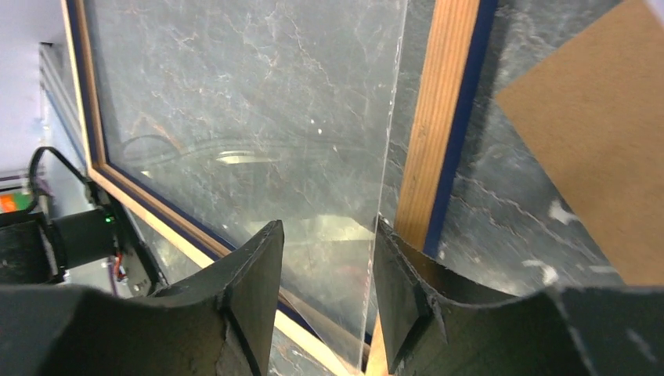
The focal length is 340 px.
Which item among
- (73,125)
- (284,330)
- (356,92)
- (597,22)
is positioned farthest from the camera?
(73,125)

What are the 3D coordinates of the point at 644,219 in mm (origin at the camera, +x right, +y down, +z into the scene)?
(97, 9, 104)

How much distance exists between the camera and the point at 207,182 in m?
0.276

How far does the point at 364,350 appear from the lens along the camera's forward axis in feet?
0.637

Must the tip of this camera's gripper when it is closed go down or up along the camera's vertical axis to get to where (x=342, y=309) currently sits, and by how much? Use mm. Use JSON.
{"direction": "down", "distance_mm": 56}

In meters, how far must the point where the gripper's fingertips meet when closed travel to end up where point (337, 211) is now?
0.042

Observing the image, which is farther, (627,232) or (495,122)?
(495,122)

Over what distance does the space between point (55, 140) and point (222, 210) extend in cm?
48.0

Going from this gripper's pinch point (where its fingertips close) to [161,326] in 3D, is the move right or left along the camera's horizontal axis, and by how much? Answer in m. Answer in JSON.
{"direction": "left", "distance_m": 0.022}

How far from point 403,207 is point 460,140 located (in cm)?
3.6

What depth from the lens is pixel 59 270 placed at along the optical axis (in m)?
0.375

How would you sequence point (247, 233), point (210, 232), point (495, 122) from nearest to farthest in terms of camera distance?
point (495, 122) → point (247, 233) → point (210, 232)

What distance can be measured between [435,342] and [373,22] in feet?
0.456

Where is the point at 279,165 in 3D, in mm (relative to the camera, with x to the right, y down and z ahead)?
(-32, -15, 214)

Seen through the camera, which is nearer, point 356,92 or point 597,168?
point 597,168

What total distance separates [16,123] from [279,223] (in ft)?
2.250

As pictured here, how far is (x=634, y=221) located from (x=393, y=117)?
9.4 cm

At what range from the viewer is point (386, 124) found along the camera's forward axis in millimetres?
159

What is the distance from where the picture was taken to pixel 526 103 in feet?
0.382

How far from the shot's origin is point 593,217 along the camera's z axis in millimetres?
111

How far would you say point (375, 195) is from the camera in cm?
17.2

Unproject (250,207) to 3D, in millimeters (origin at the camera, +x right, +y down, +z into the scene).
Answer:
(-57, 13, 244)

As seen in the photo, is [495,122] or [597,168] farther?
[495,122]

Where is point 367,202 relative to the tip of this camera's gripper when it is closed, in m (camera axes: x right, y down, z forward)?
(0.021, -0.010, 0.026)

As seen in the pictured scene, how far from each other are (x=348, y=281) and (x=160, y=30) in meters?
0.248

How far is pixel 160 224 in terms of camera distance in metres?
0.314

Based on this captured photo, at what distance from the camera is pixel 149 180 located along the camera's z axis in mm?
351
